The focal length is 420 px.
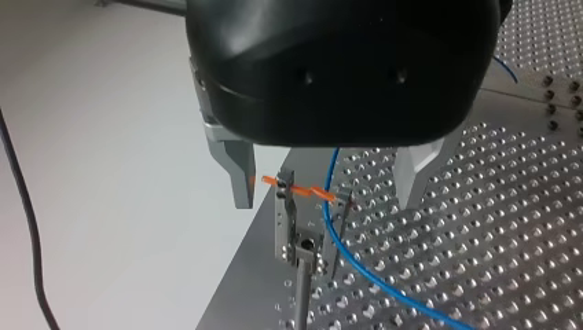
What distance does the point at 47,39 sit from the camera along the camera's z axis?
1.705 metres

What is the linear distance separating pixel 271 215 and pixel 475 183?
0.642ft

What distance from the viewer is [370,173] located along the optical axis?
402mm

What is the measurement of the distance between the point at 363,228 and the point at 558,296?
155mm

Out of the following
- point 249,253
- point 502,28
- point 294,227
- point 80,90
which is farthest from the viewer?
point 80,90

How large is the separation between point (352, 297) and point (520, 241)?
0.156 meters

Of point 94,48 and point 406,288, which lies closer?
point 406,288

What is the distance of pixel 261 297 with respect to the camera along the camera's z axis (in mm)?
314

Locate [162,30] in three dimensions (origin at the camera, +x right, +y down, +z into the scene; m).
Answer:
(-0.562, -0.620, 1.768)

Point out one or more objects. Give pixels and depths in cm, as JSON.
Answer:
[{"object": "clip", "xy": [286, 216], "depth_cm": 18.7}, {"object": "post", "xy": [301, 300], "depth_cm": 23.8}]

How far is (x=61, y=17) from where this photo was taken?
183.4cm

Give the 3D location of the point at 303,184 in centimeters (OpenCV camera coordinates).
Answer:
(0.7, 0.7, 39.1)

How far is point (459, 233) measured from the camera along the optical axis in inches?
14.10

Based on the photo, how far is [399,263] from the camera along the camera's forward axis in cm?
33.6

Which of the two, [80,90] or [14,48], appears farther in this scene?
[14,48]

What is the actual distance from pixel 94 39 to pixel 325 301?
5.816ft

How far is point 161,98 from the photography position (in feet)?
4.622

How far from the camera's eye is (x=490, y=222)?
1.217ft
